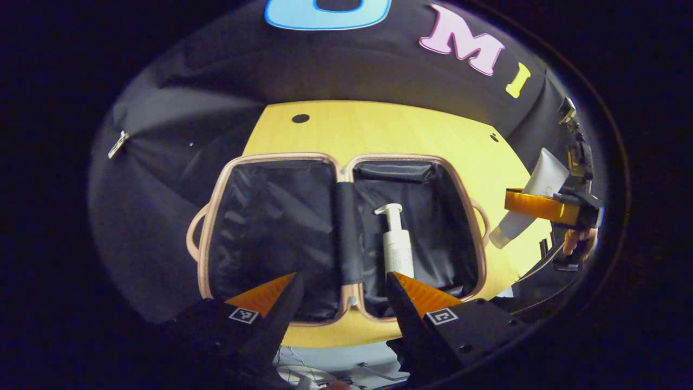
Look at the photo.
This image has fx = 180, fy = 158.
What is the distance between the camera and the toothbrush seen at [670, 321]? I don't see the toothbrush anywhere in the frame.
depth from camera for the open suitcase seen at [220, 186] 24.9 centimeters
Please compute the straight-line distance between pixel [462, 206] and the pump bottle seen at [397, 244]. 14.3 centimeters
